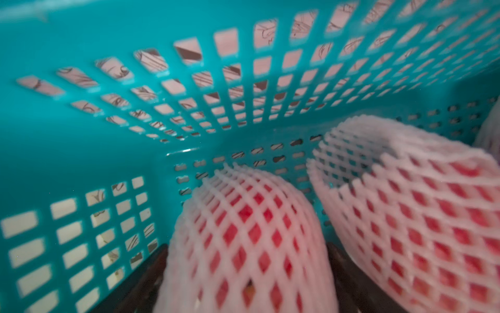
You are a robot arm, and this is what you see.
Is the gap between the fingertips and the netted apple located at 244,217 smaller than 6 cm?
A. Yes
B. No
A.

